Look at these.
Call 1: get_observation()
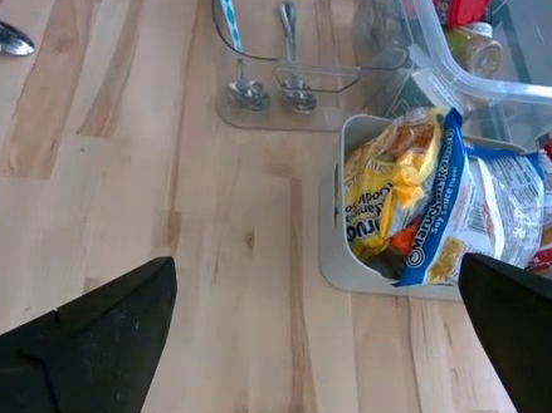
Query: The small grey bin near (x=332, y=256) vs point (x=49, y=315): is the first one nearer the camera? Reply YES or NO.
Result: NO
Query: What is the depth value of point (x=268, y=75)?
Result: 445 mm
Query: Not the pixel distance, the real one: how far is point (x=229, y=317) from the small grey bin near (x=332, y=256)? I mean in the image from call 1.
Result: 97 mm
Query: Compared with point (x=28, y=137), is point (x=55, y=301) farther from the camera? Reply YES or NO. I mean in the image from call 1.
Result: NO
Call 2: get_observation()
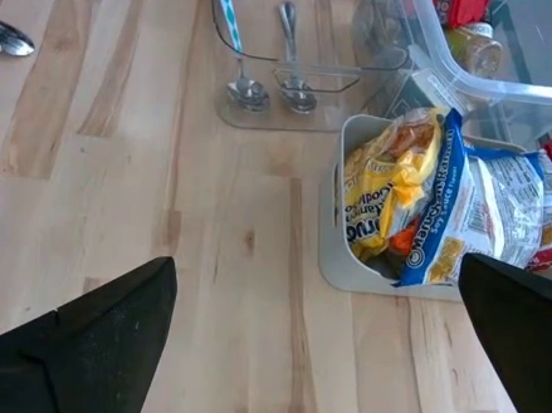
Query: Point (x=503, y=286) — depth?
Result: 87 mm
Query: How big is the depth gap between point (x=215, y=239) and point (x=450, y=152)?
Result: 61 mm
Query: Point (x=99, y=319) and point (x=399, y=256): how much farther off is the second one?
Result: 241 mm
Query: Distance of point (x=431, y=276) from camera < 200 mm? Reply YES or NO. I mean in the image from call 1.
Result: NO
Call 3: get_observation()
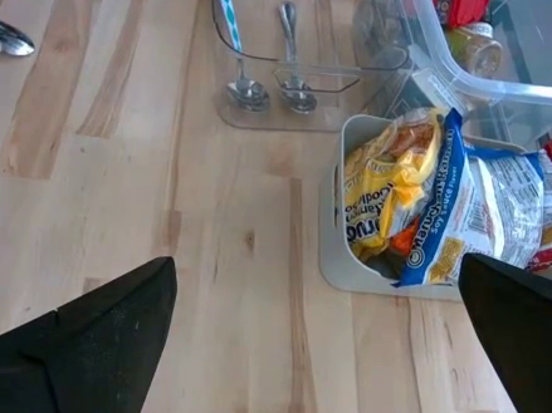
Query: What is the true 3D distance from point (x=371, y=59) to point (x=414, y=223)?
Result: 253 mm
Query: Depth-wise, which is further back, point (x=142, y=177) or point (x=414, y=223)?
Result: point (x=142, y=177)
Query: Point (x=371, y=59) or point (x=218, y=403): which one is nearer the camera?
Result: point (x=218, y=403)
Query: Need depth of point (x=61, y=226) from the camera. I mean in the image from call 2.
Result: 332 mm
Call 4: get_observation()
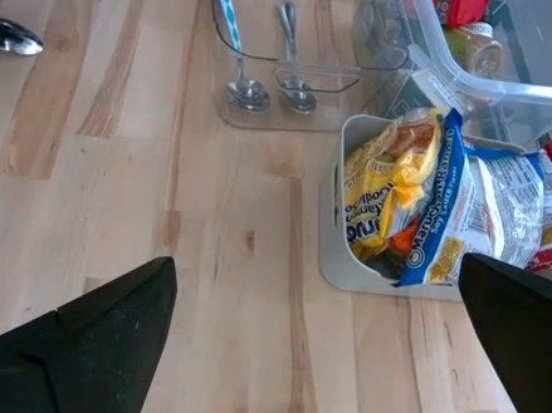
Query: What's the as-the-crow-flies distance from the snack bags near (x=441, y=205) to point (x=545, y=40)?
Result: 262 mm
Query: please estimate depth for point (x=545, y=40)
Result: 410 mm
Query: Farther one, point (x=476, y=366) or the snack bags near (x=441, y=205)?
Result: point (x=476, y=366)
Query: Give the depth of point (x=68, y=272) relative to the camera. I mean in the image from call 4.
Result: 319 mm
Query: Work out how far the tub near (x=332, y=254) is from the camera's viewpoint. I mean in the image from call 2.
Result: 336 mm
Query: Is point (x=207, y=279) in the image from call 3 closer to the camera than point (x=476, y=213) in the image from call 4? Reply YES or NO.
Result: NO
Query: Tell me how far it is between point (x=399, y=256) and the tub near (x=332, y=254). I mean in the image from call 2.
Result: 54 mm
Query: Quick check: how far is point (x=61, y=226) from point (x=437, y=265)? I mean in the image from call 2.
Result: 292 mm
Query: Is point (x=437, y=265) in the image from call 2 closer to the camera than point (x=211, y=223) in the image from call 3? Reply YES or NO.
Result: YES
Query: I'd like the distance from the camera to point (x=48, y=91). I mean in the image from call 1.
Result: 381 mm
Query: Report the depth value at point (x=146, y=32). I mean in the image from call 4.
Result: 437 mm
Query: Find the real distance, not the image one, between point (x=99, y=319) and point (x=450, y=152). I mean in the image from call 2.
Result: 281 mm
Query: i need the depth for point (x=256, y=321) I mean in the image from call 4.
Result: 335 mm
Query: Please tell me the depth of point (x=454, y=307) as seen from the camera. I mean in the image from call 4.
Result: 381 mm
